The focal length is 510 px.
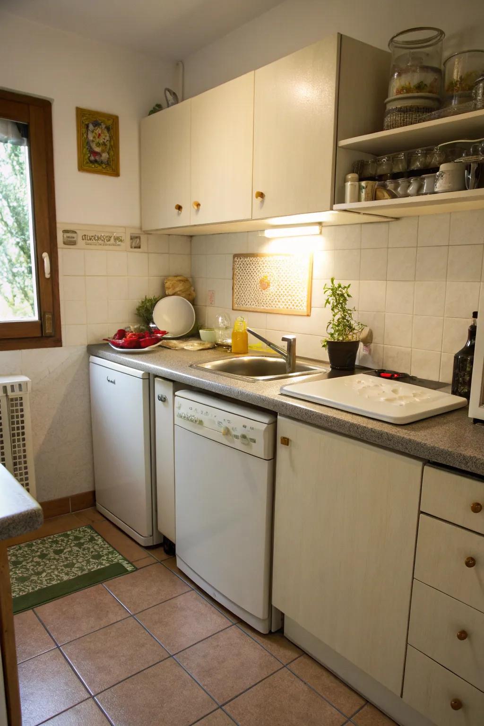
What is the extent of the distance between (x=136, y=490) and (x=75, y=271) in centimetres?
120

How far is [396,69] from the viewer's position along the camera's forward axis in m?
1.77

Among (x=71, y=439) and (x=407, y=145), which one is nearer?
(x=407, y=145)

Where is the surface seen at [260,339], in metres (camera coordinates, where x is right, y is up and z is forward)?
(0.08, 0.10, 2.25)

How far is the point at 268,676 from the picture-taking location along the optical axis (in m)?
1.70

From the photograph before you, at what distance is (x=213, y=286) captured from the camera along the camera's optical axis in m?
3.02

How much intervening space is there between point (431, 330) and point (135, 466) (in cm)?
147

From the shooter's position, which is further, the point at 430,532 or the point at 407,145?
the point at 407,145

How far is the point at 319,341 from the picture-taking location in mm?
2396

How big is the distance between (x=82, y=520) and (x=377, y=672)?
182cm

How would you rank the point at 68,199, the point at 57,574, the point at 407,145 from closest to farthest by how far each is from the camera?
the point at 407,145 → the point at 57,574 → the point at 68,199

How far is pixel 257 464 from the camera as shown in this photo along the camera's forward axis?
5.82 ft

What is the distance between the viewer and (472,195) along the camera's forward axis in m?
1.49

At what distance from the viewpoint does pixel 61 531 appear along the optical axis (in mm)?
2664

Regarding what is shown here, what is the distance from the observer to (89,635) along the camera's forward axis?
1.90 metres

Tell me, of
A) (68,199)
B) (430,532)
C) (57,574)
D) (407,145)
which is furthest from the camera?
(68,199)

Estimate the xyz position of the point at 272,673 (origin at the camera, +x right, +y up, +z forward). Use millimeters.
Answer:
(103, -1035, 1711)

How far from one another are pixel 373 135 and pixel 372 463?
3.54 ft

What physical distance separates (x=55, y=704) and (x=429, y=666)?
3.70 feet

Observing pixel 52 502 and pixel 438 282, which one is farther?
pixel 52 502

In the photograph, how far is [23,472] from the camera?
2.55m

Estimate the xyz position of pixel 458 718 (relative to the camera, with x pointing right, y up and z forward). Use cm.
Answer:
(55, -91, 131)

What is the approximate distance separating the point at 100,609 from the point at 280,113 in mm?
2080
